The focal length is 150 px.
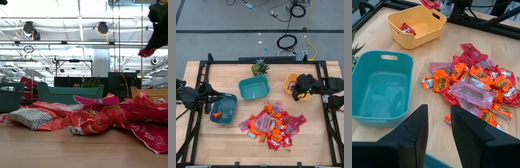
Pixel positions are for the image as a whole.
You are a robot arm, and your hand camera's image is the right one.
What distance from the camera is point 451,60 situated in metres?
0.557

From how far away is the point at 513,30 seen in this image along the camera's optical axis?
0.728 metres

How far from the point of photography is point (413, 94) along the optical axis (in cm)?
44.2

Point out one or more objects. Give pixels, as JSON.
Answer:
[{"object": "red candy", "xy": [408, 30]}]

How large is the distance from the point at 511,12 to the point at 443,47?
363 mm

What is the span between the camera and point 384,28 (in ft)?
2.023

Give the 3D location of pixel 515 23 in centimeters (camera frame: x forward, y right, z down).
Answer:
(80.2, 41.3, -31.5)

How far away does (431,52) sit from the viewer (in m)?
0.569

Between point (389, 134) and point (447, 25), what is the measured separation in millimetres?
705

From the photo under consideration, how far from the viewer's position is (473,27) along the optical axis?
716mm

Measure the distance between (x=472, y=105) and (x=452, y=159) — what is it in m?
0.152

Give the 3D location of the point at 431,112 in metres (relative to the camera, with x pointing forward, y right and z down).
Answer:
(0.414, -0.013, 0.077)

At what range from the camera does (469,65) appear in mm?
535

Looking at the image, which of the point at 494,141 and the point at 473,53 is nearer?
the point at 494,141

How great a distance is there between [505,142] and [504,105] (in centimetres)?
44.9

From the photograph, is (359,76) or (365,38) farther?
(365,38)

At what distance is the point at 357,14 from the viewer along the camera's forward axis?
87.87 inches

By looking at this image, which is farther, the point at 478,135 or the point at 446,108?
the point at 446,108
